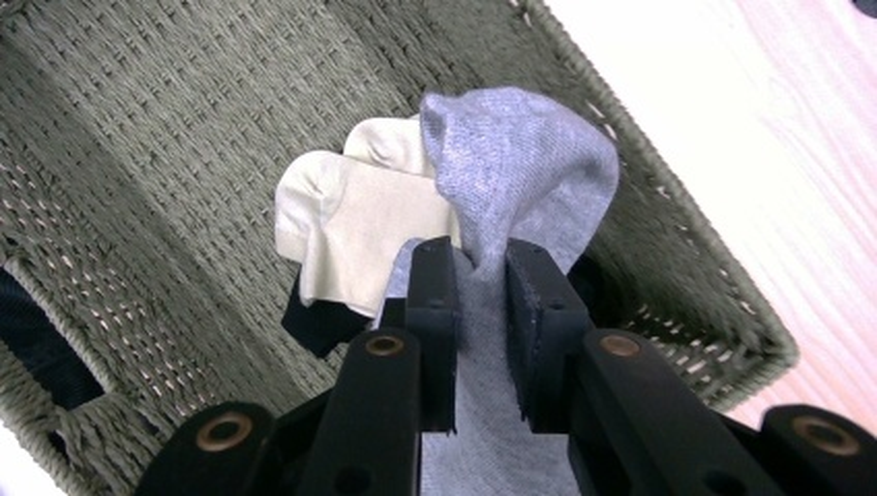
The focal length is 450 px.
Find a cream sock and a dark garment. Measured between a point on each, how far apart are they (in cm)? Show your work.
Cream sock: pixel (354, 207), depth ≈ 24.9 cm
Dark garment: pixel (323, 325), depth ≈ 25.2 cm
Offset in the image plane ≈ 6.8 cm
Depth offset = 25.2 - 24.9 = 0.3 cm
Distance = √(offset in the image plane² + depth offset²) = √(6.8² + 0.3²) = 6.8 cm
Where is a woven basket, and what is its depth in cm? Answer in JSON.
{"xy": [168, 98], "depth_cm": 27.7}
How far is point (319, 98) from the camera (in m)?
0.273
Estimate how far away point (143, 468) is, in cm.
20.9
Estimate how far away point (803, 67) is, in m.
0.266
